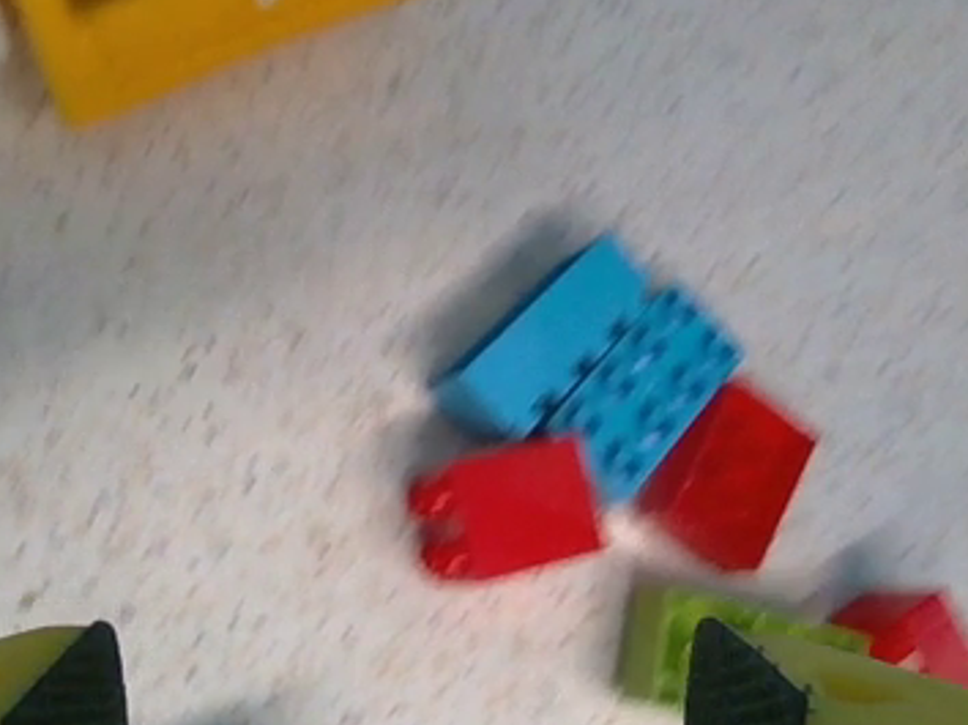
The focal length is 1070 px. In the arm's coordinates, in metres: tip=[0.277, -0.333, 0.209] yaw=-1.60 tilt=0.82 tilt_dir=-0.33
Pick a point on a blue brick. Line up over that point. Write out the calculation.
Blue brick: at (512, 378)
Spot straight below the gripper: (180, 644)
Error right in the picture ≈ 0.079 m
Error up in the picture ≈ 0.068 m
Picture right, in the arm's axes = (cos(yaw), sin(yaw)) = (cos(-1.60), sin(-1.60)) = (-0.029, -1.000)
Picture up, in the arm's axes = (-sin(yaw), cos(yaw)) = (1.000, -0.029)
Move = error right * picture right + error up * picture up = 0.079 * (-0.029, -1.000) + 0.068 * (1.000, -0.029) = (0.066, -0.081) m
Goal = tip + move = (0.277, -0.333) + (0.066, -0.081) = (0.343, -0.414) m
Length of the move = sqrt(0.066^2 + (-0.081)^2) = 0.104 m
Already lined up (within 0.02 m)? 0.104 >= 0.02, so no
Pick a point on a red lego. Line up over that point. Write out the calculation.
Red lego: at (512, 507)
Spot straight below the gripper: (180, 644)
Error right in the picture ≈ 0.078 m
Error up in the picture ≈ 0.034 m
Picture right, in the arm's axes = (cos(yaw), sin(yaw)) = (cos(-1.60), sin(-1.60)) = (-0.029, -1.000)
Picture up, in the arm's axes = (-sin(yaw), cos(yaw)) = (1.000, -0.029)
Move = error right * picture right + error up * picture up = 0.078 * (-0.029, -1.000) + 0.034 * (1.000, -0.029) = (0.032, -0.079) m
Goal = tip + move = (0.277, -0.333) + (0.032, -0.079) = (0.309, -0.412) m
Length of the move = sqrt(0.032^2 + (-0.079)^2) = 0.085 m
Already lined up (within 0.02 m)? 0.085 >= 0.02, so no
